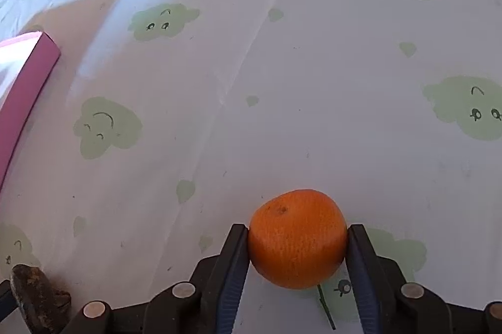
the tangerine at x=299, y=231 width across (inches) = 1.5
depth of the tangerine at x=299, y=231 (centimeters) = 10.3
